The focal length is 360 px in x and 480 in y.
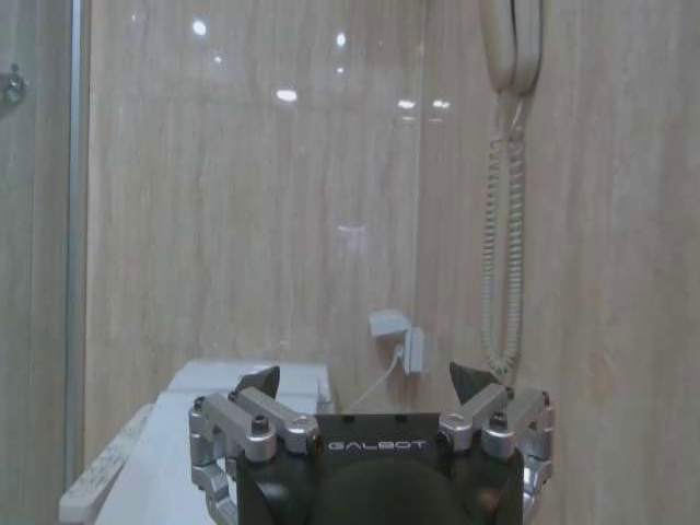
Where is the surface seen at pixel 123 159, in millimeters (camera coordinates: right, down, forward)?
(-688, -242, 1055)

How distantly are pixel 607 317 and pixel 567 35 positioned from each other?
0.242m

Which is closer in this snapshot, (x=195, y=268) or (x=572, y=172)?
(x=572, y=172)

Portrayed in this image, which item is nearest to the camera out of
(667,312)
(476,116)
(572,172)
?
(667,312)

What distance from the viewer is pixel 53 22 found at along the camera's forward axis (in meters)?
0.936

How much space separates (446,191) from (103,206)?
991mm

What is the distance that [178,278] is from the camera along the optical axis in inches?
41.78

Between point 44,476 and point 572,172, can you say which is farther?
point 44,476

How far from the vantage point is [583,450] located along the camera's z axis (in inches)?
13.49

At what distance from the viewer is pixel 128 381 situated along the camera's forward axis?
1.054 metres

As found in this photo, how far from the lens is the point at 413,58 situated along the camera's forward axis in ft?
3.608

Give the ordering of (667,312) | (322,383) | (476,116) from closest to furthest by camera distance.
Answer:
1. (667,312)
2. (476,116)
3. (322,383)

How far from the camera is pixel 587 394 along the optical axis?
1.126 ft

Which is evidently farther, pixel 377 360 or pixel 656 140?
pixel 377 360

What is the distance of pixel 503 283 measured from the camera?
507 millimetres

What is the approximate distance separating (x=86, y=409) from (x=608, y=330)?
4.236 ft

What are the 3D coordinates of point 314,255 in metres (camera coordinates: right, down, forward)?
(-0.116, -0.027, 1.087)

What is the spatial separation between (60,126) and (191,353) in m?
0.600

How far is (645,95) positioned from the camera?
292 millimetres

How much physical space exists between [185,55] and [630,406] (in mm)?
1209

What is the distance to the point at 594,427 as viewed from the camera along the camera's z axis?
1.085 feet

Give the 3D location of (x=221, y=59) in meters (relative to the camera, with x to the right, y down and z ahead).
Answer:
(-0.397, -0.472, 1.070)

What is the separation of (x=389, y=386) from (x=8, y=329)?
40.80 inches
